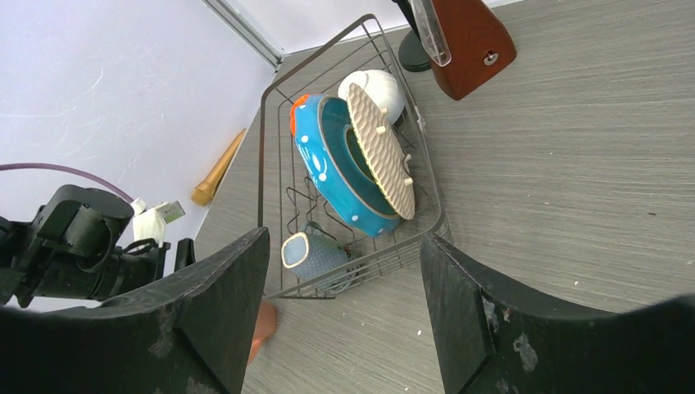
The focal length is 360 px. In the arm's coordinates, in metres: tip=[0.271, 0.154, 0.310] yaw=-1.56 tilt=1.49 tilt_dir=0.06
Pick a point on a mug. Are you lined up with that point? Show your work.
Mug: at (315, 254)
Spot straight below the gripper: (516, 351)
Gap right in the picture ≈ -0.177 m
Gap up in the picture ≈ 0.111 m
Picture right, in the arm's axes = (cos(yaw), sin(yaw)) = (cos(-1.56), sin(-1.56)) = (0.011, -1.000)
Picture up, in the arm's axes = (-sin(yaw), cos(yaw)) = (1.000, 0.011)
Move = gap right × picture right + gap up × picture up = -0.177 × (0.011, -1.000) + 0.111 × (1.000, 0.011) = (0.109, 0.178) m
Target = tip + move = (0.271, 0.154) + (0.109, 0.178) = (0.380, 0.332) m
Distance to move = √(0.109² + 0.178²) = 0.209 m
Lined up (within 0.02 m)? 0.209 ≥ 0.02, so no
